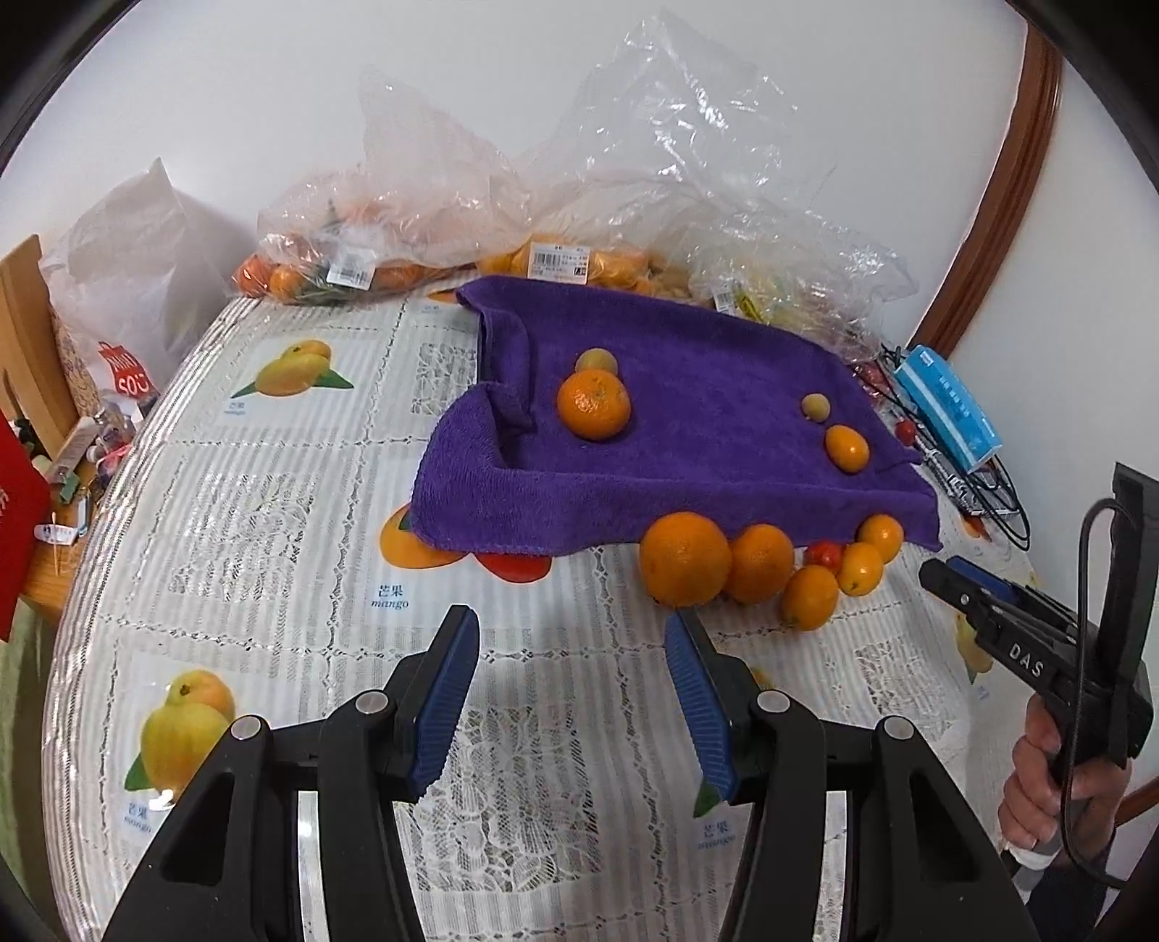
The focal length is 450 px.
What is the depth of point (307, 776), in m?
0.06
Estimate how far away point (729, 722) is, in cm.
7.1
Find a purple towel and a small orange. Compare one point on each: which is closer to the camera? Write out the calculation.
Purple towel: pixel (718, 440), depth ≈ 28.6 cm
Small orange: pixel (593, 403), depth ≈ 23.8 cm
Depths: 23.8 < 28.6
Answer: small orange
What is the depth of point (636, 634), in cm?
19.4
